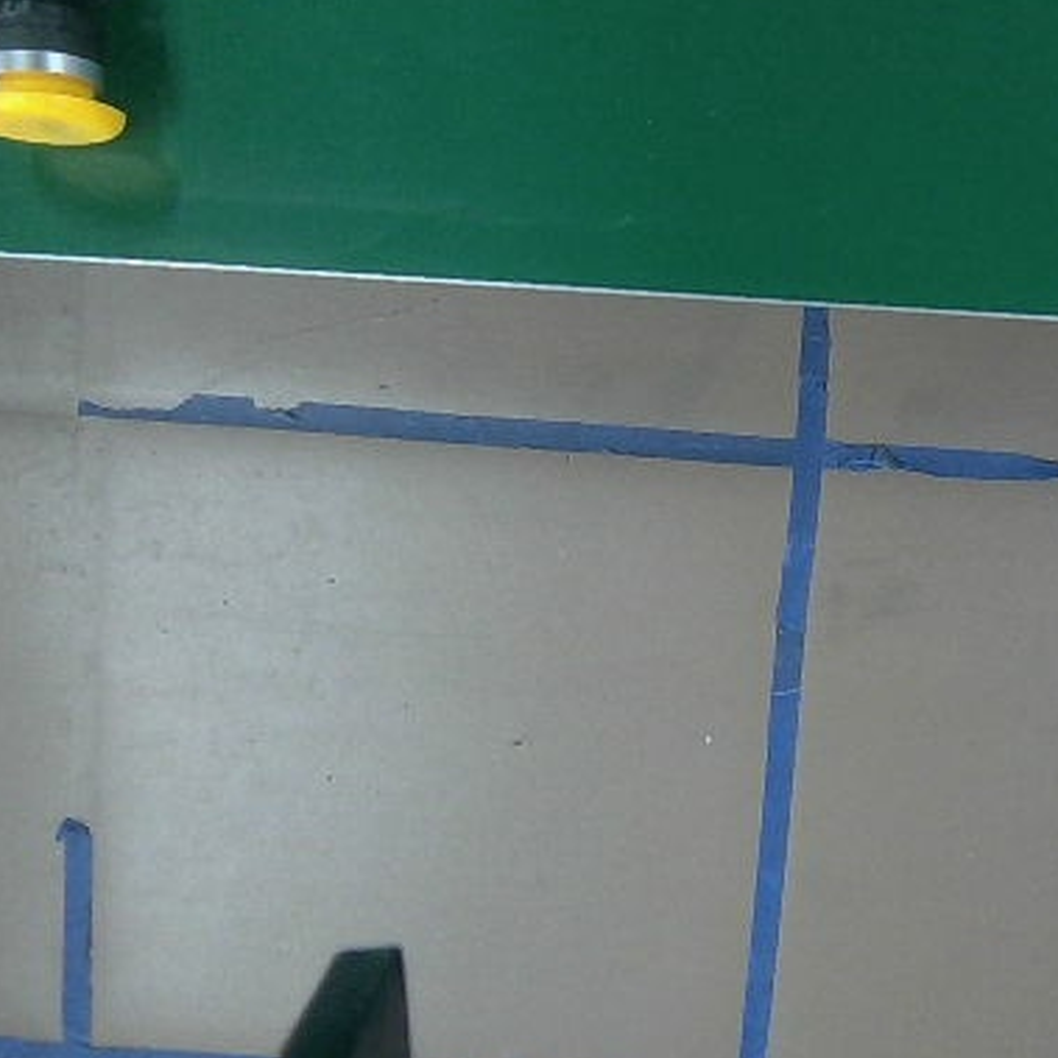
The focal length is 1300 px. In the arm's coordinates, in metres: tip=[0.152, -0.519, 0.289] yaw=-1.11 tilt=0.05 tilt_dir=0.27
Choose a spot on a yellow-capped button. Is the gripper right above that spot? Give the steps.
Yellow-capped button: pixel (32, 107)
Spot straight below the gripper: (727, 616)
Error right in the picture ≈ -0.183 m
Error up in the picture ≈ 0.153 m
Picture right, in the arm's axes = (cos(yaw), sin(yaw)) = (cos(-1.11), sin(-1.11)) = (0.445, -0.896)
Picture up, in the arm's axes = (-sin(yaw), cos(yaw)) = (0.896, 0.445)
Move = error right · picture right + error up · picture up = -0.183 · (0.445, -0.896) + 0.153 · (0.896, 0.445) = (0.056, 0.232) m
New position = tip + move = (0.152, -0.519) + (0.056, 0.232) = (0.208, -0.287) m
Distance to move = √(0.056² + 0.232²) = 0.239 m
Lined up (within 0.02 m)? 0.239 ≥ 0.02, so no
